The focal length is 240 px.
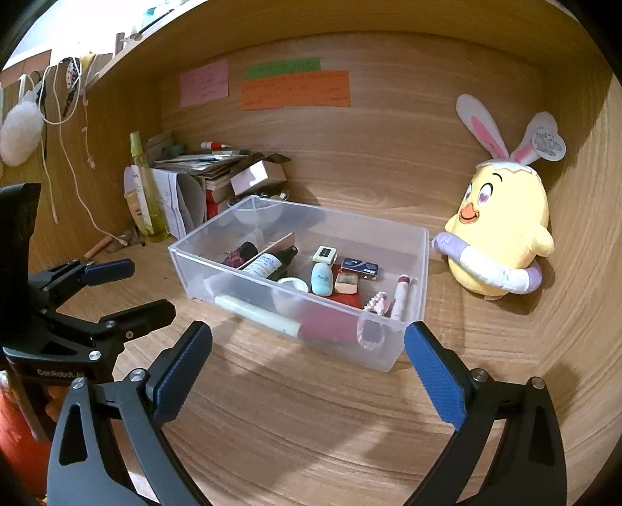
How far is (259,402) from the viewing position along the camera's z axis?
17.6 cm

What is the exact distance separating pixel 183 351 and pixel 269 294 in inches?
4.68

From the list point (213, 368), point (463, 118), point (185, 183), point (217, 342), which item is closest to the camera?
point (213, 368)

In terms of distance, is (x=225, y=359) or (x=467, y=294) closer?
(x=225, y=359)

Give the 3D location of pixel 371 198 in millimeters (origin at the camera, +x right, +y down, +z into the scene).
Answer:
(111, -102, 395)

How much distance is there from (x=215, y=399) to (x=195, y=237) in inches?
7.23

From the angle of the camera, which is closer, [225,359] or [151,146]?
[225,359]

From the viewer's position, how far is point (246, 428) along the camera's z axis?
15.4cm

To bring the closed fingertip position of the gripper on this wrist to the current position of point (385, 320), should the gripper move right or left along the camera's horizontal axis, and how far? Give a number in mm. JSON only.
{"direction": "right", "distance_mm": 54}

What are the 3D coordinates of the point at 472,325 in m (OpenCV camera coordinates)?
(0.196, 0.080, 0.227)

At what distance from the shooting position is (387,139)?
331 millimetres

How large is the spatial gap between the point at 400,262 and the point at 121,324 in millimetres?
305

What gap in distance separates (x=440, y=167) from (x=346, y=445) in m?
0.38

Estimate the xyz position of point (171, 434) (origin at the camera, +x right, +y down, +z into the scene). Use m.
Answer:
(-0.116, 0.151, 0.138)

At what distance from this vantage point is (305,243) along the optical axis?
0.35m

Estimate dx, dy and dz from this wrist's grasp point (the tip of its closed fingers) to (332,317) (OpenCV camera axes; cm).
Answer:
(1.8, 0.9, 4.9)

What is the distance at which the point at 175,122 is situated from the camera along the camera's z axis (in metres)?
0.45

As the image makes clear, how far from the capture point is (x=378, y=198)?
1.280 ft

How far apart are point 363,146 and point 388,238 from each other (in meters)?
0.17

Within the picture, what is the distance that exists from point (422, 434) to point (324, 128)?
1.406ft

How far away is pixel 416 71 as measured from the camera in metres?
0.25

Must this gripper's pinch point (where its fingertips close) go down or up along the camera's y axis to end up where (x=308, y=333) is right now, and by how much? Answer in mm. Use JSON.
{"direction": "down", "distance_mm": 32}

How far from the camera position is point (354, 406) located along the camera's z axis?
0.17 m

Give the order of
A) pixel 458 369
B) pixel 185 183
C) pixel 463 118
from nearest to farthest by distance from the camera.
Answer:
pixel 458 369 < pixel 463 118 < pixel 185 183

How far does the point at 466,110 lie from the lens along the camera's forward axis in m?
0.24

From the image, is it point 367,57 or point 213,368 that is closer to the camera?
point 213,368

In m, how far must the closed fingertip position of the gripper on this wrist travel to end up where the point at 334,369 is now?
0.10
